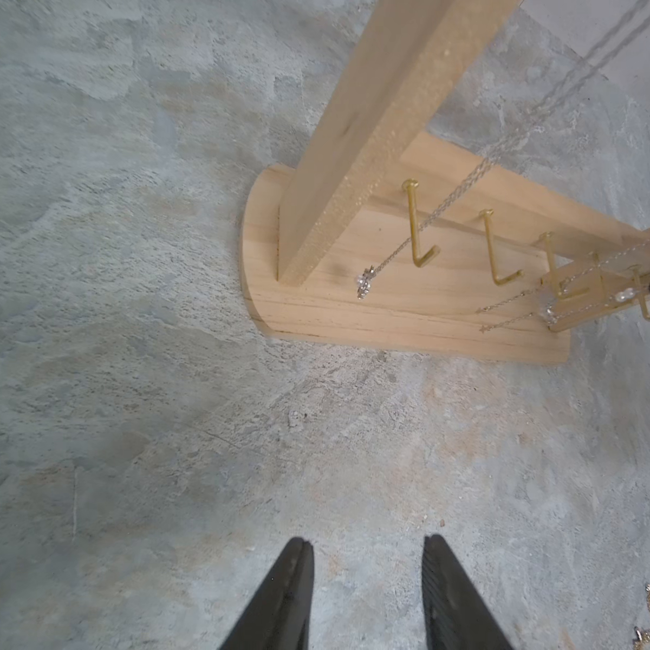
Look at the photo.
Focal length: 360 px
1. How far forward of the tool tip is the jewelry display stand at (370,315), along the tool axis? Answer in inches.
Around 5 in
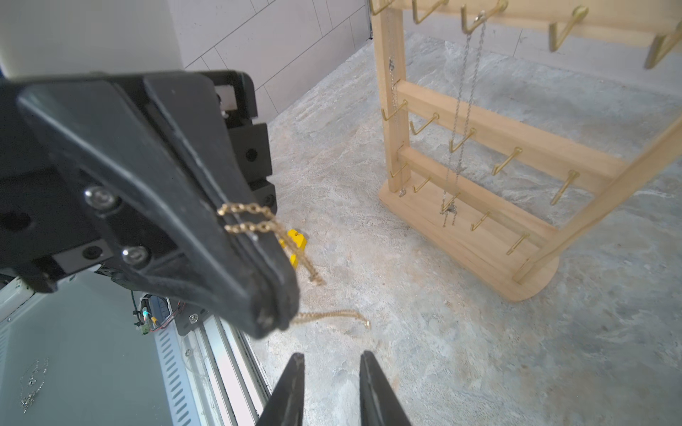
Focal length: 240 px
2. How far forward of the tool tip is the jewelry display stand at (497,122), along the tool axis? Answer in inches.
Around 6 in
